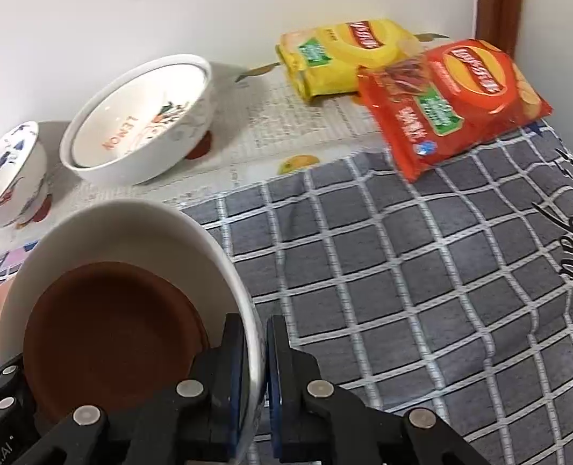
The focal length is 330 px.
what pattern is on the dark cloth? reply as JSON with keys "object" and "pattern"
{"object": "dark cloth", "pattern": "light grid lines"}
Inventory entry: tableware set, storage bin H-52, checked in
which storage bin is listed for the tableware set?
bin H-52
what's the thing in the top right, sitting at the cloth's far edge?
a shiny red packet
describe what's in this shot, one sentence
A black gripper is next to a large bowl on a table with a dark grid-patterned cloth, with more white bowls and two colorful packets further back.
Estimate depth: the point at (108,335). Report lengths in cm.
11.5 centimeters
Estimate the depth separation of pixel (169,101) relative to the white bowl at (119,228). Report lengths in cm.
26.1 centimeters
